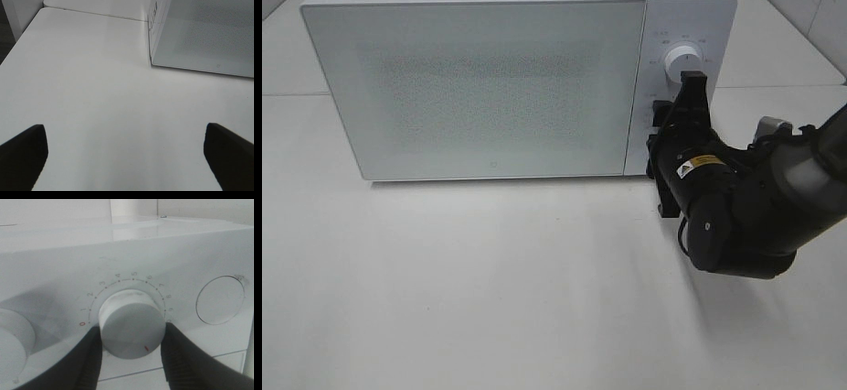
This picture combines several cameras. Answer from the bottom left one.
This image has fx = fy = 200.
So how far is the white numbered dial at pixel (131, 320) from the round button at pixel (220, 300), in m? roughly 0.064 m
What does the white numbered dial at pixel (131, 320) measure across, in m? 0.035 m or so.
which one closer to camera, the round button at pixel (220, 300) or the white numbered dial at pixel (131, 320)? The white numbered dial is in front.
